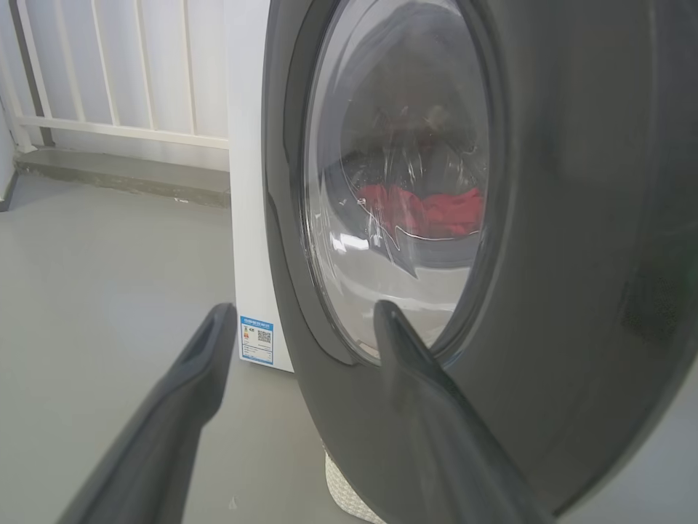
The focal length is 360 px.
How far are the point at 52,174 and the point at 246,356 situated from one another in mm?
1129

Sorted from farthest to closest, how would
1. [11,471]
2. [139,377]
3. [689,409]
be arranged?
[689,409], [139,377], [11,471]

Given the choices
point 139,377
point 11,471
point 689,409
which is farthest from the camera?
point 689,409

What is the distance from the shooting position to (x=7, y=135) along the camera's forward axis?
3.666 feet

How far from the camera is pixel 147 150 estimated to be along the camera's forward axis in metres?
1.284

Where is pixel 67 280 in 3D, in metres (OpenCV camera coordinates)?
(-0.641, 0.041, 0.727)

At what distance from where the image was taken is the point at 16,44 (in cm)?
106.3

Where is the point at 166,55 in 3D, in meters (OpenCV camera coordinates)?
(-0.583, -0.667, 1.087)

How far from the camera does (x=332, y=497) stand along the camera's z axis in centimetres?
49.2

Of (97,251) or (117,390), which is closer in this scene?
(117,390)

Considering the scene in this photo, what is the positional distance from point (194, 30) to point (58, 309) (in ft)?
2.988

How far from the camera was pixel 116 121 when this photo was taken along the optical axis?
1200 millimetres

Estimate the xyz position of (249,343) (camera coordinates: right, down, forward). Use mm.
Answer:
(-183, 150, 627)

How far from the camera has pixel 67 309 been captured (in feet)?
2.146

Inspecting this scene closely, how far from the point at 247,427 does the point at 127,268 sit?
0.522 metres

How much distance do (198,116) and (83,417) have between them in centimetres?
102.0

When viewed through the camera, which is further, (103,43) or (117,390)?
(103,43)

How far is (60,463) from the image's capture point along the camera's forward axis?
420 millimetres

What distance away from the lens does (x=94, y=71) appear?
44.16 inches

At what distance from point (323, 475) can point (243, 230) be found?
393mm

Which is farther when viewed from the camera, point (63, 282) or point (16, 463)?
point (63, 282)

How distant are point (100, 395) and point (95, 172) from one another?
0.948m

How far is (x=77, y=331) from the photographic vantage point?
2.014 feet
